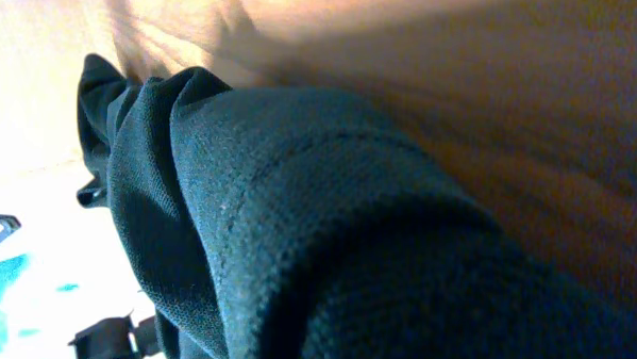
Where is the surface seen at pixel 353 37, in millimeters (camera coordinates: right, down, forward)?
(6, -26, 63)

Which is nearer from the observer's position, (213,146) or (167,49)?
(213,146)

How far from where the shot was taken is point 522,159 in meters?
0.04

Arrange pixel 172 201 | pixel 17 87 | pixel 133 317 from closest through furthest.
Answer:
1. pixel 172 201
2. pixel 133 317
3. pixel 17 87

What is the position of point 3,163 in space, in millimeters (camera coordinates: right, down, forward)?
(-728, -37, 778)

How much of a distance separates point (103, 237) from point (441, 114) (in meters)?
1.14

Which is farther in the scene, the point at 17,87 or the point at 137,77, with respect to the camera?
the point at 17,87

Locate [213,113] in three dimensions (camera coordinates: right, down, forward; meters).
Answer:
(-0.024, -0.015, 0.079)

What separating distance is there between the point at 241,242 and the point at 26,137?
1.00 metres

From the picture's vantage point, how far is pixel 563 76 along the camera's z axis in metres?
0.04

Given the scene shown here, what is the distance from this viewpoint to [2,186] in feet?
2.60

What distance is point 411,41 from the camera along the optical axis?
0.172 ft

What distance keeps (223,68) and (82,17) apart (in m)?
0.89

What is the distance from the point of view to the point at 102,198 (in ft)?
1.25

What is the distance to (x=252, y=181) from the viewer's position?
55 mm

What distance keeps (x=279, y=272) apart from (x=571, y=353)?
0.03 m

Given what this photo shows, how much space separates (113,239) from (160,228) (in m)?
1.07

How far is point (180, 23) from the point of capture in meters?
0.15

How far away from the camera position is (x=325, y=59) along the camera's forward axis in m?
0.07

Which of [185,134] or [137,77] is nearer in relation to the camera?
[185,134]

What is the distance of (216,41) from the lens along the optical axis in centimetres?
12.3

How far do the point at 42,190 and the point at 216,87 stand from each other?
39.12 inches

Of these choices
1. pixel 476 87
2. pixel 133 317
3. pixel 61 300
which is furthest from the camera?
pixel 61 300
